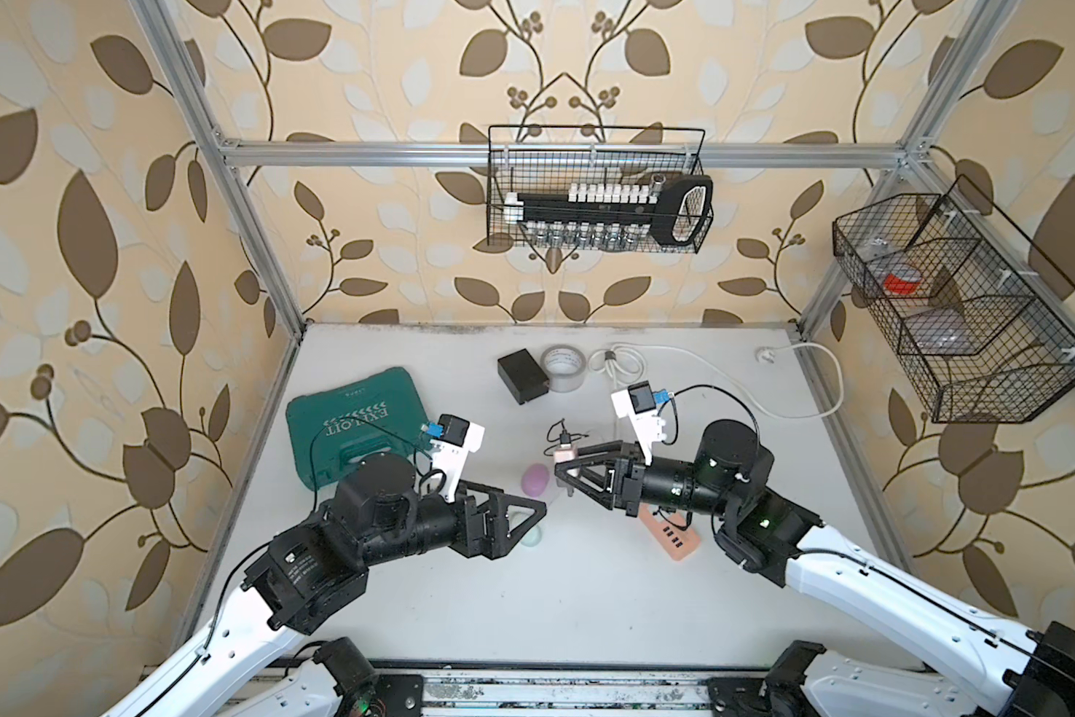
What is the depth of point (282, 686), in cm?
60.6
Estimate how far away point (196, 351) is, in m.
0.90
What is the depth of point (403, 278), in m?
1.17
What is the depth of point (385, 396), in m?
1.07
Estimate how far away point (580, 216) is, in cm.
87.3
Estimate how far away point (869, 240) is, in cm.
87.9
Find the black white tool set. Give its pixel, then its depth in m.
(679, 210), 0.849 m
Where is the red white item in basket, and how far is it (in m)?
(899, 285), 0.821 m
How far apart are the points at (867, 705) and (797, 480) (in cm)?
47.4
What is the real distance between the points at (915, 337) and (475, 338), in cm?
79.9
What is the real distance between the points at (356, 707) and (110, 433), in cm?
48.5
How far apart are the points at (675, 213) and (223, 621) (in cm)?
79.5
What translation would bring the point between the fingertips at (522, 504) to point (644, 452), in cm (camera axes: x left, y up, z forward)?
-13.9, 6.8, -3.7
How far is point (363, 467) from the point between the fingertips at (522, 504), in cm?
22.2
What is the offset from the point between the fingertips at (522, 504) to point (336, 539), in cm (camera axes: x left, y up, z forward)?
17.9, -0.3, -13.2
